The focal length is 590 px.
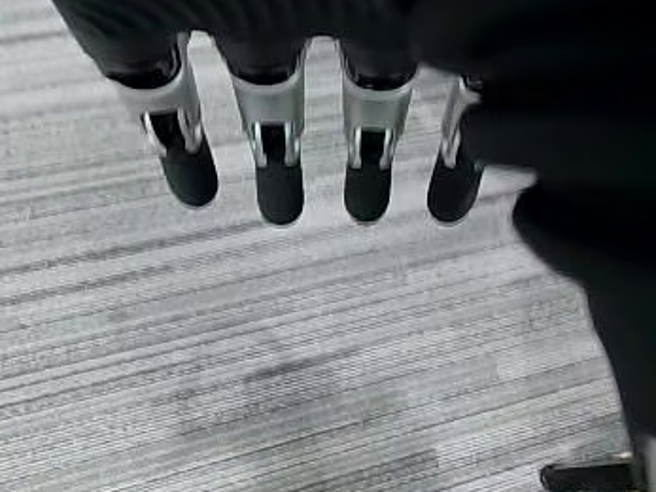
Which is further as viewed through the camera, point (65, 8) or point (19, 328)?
point (19, 328)

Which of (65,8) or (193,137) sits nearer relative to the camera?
(65,8)

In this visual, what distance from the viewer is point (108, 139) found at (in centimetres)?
61.8

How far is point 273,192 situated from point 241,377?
0.383 metres

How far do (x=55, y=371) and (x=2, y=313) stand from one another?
7.6cm

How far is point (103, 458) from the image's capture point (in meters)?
0.504

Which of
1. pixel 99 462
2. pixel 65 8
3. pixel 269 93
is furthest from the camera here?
pixel 99 462

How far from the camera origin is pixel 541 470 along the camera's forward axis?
54.0 cm

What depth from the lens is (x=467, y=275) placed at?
607mm

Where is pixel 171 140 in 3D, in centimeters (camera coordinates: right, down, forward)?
(-4.3, -2.8, 16.5)

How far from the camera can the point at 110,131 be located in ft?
2.039

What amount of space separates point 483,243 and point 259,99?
50.6cm

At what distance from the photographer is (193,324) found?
55.8cm

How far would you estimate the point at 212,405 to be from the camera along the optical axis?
1.744 feet

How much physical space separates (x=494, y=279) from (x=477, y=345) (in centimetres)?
7.3

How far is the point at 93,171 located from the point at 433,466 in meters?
0.441

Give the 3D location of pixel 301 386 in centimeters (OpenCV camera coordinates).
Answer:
(-2.5, 13.4, 54.7)

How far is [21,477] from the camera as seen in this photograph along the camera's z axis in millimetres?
492

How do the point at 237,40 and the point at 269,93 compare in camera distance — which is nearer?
the point at 237,40

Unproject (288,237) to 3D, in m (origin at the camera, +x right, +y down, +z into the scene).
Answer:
(-0.040, -0.007, 0.603)

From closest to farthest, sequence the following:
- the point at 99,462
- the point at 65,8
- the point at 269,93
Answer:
the point at 65,8 < the point at 269,93 < the point at 99,462

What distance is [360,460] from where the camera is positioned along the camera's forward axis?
528mm

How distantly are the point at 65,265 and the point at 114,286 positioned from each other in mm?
51
